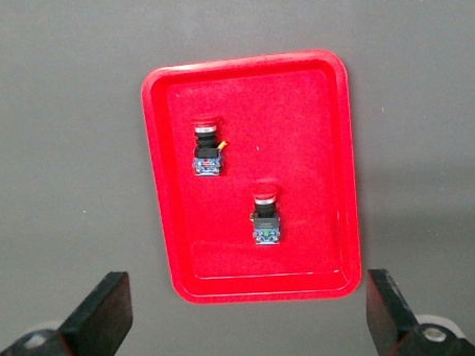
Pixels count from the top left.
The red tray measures 264 millimeters across.
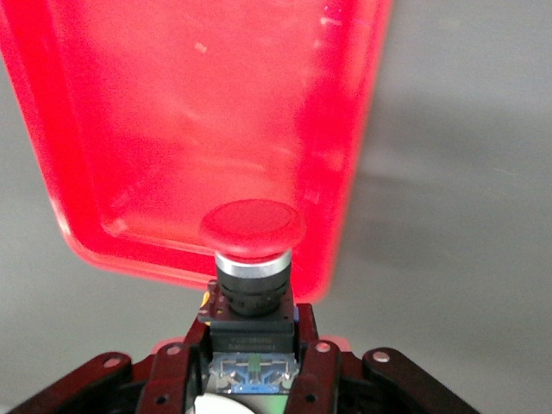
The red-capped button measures 41 millimeters across.
